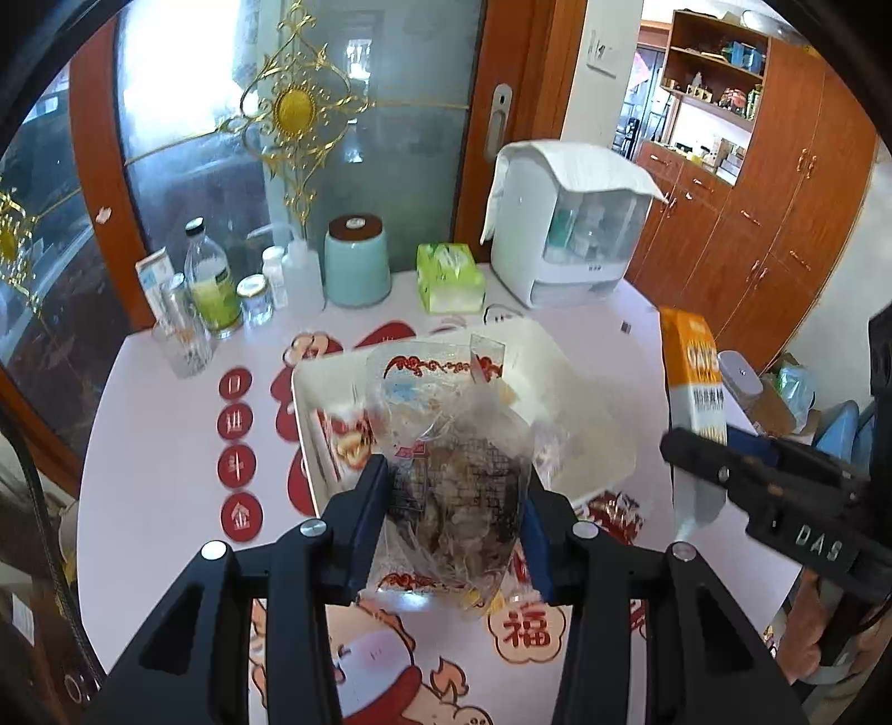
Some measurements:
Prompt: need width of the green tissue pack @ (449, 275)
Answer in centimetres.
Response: Approx. 11.1 cm

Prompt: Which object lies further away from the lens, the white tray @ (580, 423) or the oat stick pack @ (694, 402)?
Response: The white tray

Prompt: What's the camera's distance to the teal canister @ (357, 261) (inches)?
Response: Approx. 19.2 in

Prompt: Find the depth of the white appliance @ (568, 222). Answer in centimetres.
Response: Approx. 48.4 cm

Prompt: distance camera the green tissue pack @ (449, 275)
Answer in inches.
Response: Approx. 20.7 in

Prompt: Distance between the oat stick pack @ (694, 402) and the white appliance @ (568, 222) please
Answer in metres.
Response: Approx. 0.444 m

